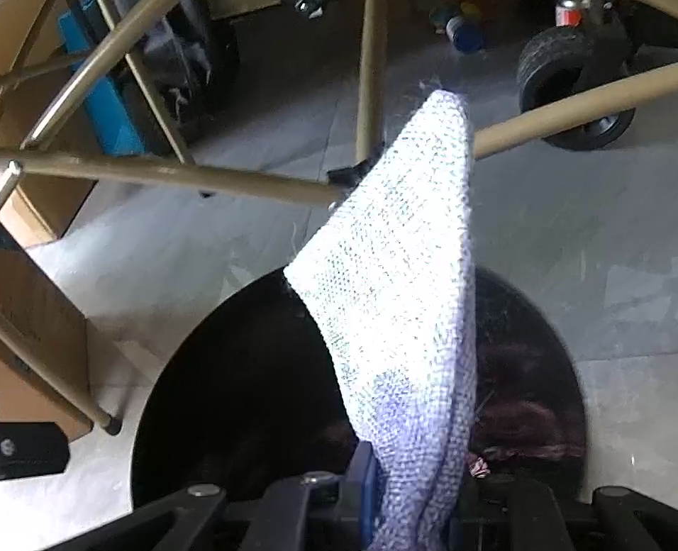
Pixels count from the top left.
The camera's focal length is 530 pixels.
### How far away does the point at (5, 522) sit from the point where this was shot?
56 cm.

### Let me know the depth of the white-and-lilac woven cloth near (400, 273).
13 cm.

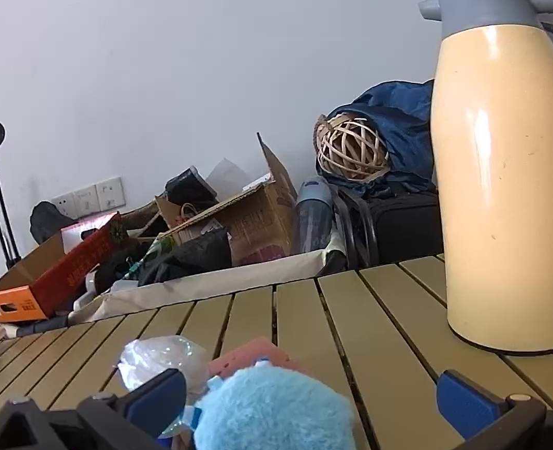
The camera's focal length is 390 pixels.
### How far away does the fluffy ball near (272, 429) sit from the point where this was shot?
16 cm.

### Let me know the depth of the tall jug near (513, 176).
22 cm.

